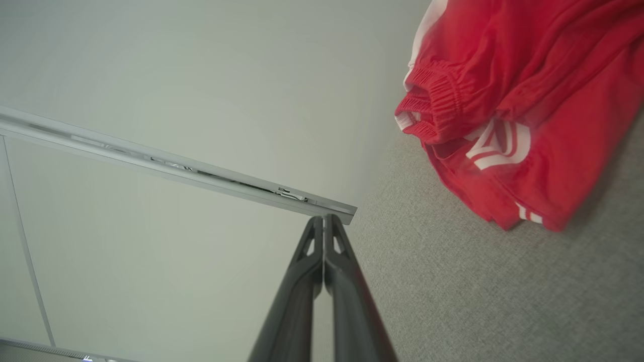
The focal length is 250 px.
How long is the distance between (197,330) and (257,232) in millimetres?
500

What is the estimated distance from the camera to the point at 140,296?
0.842 meters

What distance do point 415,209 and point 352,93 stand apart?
45.5 centimetres

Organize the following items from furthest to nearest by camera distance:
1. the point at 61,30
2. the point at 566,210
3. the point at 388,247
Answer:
the point at 61,30
the point at 388,247
the point at 566,210

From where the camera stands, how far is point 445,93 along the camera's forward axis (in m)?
0.186

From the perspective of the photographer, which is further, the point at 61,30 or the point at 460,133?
the point at 61,30

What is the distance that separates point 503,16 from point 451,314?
22.1cm

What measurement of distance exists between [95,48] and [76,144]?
244 millimetres

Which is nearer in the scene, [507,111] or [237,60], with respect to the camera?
[507,111]

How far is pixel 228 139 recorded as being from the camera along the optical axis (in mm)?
654

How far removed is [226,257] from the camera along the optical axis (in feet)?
2.644

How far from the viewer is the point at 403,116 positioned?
0.280 metres

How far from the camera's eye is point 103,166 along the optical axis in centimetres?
64.3

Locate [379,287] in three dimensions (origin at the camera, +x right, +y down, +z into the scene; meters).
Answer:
(0.065, 0.099, 0.285)

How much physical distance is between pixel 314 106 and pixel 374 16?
238 mm

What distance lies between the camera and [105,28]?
50.5 cm

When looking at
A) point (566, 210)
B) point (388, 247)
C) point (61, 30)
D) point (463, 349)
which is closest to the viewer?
point (566, 210)

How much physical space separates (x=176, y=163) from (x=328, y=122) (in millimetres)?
425

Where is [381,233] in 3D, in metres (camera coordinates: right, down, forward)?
(0.076, 0.042, 0.323)

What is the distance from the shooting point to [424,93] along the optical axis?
24.2 centimetres

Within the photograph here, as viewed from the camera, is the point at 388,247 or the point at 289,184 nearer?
the point at 388,247

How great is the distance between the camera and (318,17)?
54.6 centimetres

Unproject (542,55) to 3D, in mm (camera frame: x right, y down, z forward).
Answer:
(147, -98, 159)
